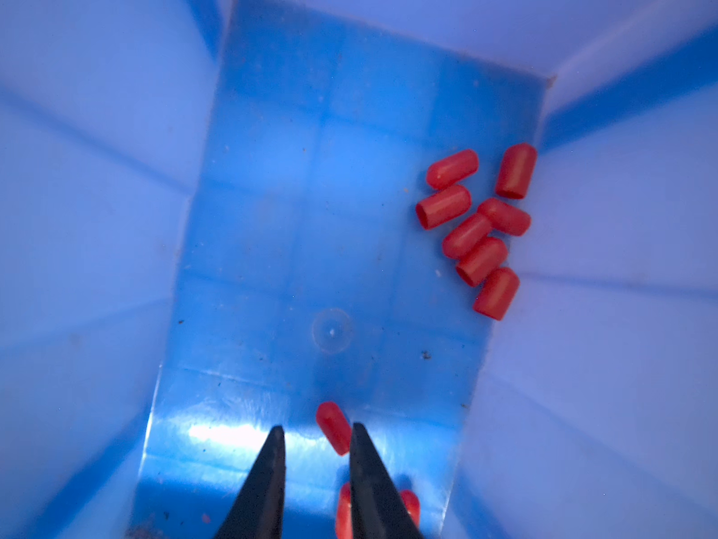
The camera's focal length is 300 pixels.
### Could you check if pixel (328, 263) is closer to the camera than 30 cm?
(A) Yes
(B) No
A

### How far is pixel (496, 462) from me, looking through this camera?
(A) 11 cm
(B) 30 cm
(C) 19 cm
A

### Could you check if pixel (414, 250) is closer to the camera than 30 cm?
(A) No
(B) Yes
B

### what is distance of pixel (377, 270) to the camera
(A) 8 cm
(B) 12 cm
B

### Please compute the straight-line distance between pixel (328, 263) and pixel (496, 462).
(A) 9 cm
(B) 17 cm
A

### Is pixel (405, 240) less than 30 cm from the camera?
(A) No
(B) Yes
B

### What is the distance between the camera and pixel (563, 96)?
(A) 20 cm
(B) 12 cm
B

